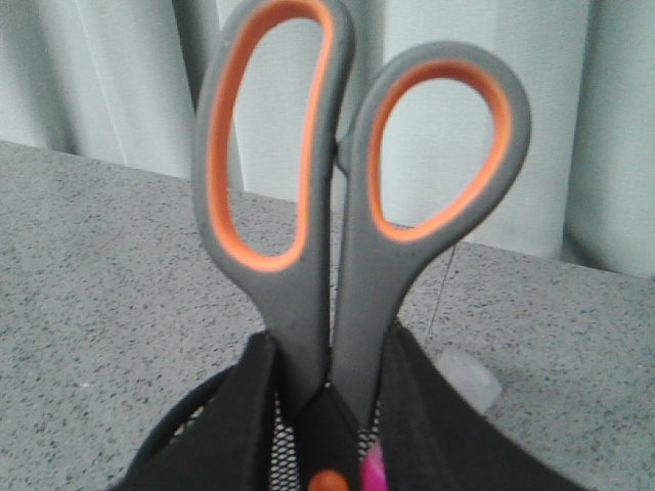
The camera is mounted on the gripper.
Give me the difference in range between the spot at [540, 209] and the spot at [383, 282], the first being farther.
By about 22.2 centimeters.
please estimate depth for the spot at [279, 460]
About 11.8 centimeters from the camera.
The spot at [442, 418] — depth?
Estimated at 7.7 centimeters.
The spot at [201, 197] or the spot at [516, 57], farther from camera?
Looks like the spot at [516, 57].
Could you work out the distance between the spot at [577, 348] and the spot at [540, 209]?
~10.5 centimeters
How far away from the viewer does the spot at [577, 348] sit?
Looks like 27.9 centimeters.
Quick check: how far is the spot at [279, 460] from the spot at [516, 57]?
That's roughly 25.8 centimeters.
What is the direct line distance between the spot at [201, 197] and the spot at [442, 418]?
7.8 centimeters or so.
